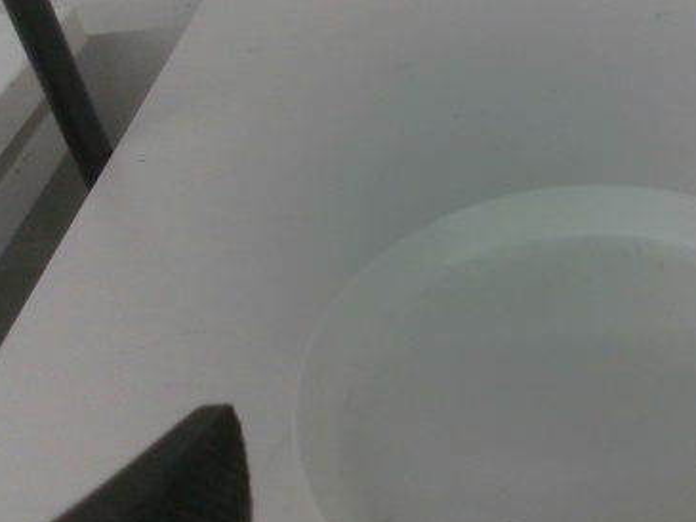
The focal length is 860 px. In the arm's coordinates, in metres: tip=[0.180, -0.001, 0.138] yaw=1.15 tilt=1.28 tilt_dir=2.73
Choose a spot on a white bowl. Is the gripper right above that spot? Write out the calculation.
White bowl: at (613, 366)
Spot straight below the gripper: below the picture
Error right in the picture ~ 0.036 m
Error up in the picture ~ 0.123 m
Picture right, in the arm's axes = (cos(yaw), sin(yaw)) = (cos(1.15), sin(1.15)) = (0.408, 0.913)
Picture up, in the arm's axes = (-sin(yaw), cos(yaw)) = (-0.913, 0.408)
Move = error right * picture right + error up * picture up = 0.036 * (0.408, 0.913) + 0.123 * (-0.913, 0.408) = (-0.098, 0.083) m
Target = tip + move = (0.180, -0.001) + (-0.098, 0.083) = (0.082, 0.082) m
Length of the move = sqrt((-0.098)**2 + 0.083**2) = 0.128 m
Lined up (within 0.02 m)? 0.128 >= 0.02, so no
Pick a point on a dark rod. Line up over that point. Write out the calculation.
Dark rod: at (35, 33)
Spot straight below the gripper: below the picture
Error right in the picture ~ -0.203 m
Error up in the picture ~ 0.290 m
Picture right, in the arm's axes = (cos(yaw), sin(yaw)) = (cos(1.15), sin(1.15)) = (0.408, 0.913)
Picture up, in the arm's axes = (-sin(yaw), cos(yaw)) = (-0.913, 0.408)
Move = error right * picture right + error up * picture up = -0.203 * (0.408, 0.913) + 0.290 * (-0.913, 0.408) = (-0.348, -0.067) m
Target = tip + move = (0.180, -0.001) + (-0.348, -0.067) = (-0.168, -0.068) m
Length of the move = sqrt((-0.348)**2 + (-0.067)**2) = 0.354 m
Lined up before the move (within 0.02 m)? 0.354 >= 0.02, so no
